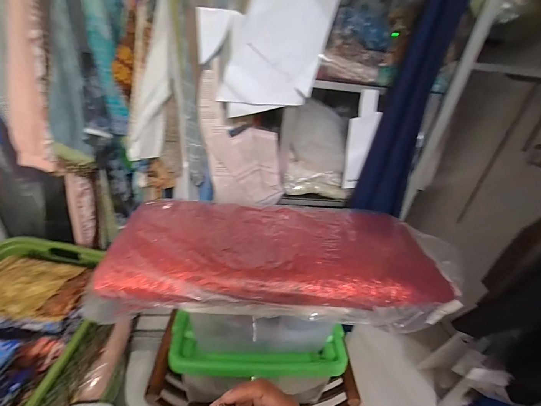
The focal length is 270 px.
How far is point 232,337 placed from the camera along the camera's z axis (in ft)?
2.567

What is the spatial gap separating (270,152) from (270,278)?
15.55 inches

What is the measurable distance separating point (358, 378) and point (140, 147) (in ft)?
4.946

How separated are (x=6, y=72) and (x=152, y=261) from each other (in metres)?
0.655

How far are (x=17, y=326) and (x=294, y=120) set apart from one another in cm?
91.7

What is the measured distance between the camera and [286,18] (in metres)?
0.650

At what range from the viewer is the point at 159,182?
941 mm

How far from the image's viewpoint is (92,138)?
2.652 feet

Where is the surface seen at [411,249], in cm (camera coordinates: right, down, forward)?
(37.5, 12.4, 71.7)

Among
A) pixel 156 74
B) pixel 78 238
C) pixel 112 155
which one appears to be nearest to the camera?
pixel 156 74

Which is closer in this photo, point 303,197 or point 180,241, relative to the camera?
point 180,241

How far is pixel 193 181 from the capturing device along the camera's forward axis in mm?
937

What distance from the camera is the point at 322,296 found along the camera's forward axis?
1.943ft

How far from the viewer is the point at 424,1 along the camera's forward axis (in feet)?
2.301

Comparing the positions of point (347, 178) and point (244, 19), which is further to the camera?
point (347, 178)

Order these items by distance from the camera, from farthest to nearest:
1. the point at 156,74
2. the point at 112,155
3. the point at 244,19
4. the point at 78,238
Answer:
1. the point at 78,238
2. the point at 112,155
3. the point at 156,74
4. the point at 244,19

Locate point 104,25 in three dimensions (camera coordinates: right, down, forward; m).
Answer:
(-0.450, -0.481, 0.732)

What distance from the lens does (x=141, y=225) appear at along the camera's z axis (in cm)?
68.7

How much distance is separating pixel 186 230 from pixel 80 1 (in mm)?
650

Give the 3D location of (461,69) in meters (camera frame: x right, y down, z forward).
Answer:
(0.548, -0.385, 0.776)

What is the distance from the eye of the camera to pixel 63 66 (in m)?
0.729

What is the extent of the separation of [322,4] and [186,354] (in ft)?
3.197

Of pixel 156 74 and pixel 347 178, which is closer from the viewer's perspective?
pixel 156 74
